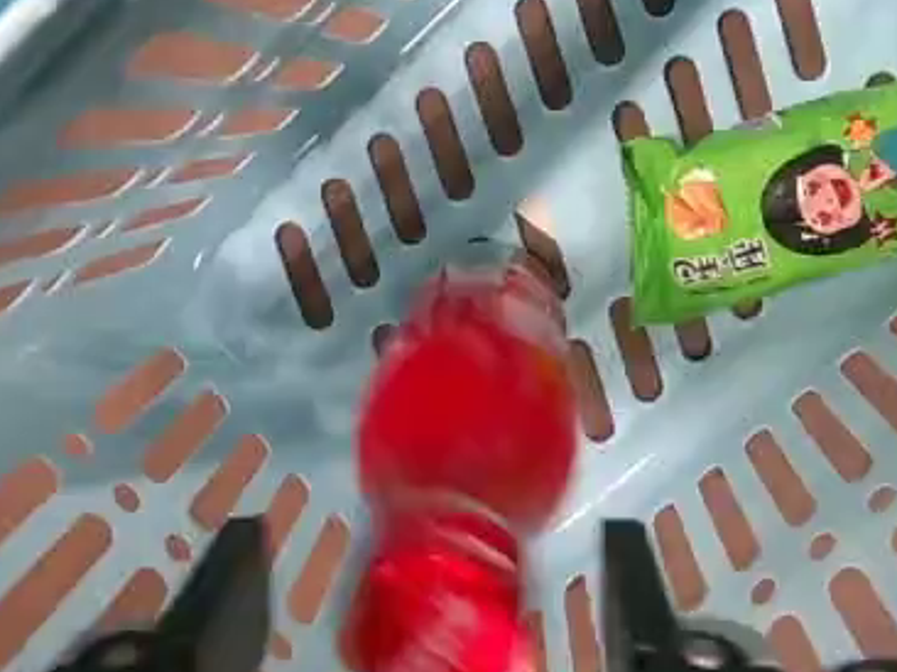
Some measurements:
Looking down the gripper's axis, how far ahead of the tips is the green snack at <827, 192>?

12.7 cm in the pointing direction.

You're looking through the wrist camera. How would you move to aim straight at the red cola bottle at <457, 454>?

I'd say 0.1 cm right and 0.2 cm up.

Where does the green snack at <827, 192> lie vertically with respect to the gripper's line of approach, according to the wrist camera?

Estimate: 4.9 cm up.

